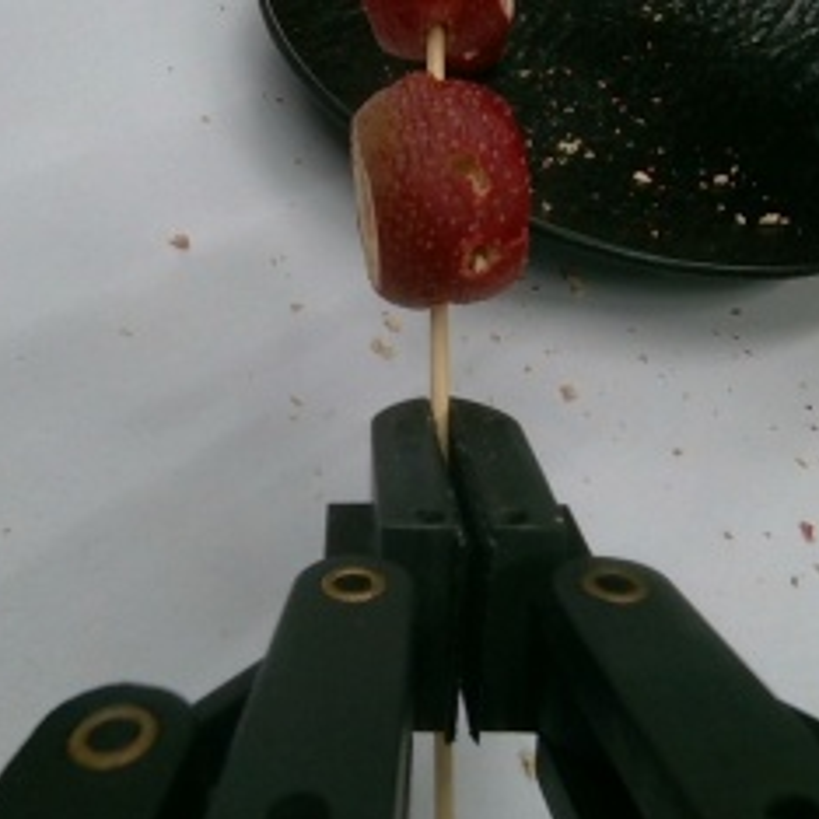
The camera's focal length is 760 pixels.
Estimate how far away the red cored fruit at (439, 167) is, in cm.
7.8
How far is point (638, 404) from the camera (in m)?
0.175
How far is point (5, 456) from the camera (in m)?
0.142
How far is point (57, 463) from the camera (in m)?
0.143
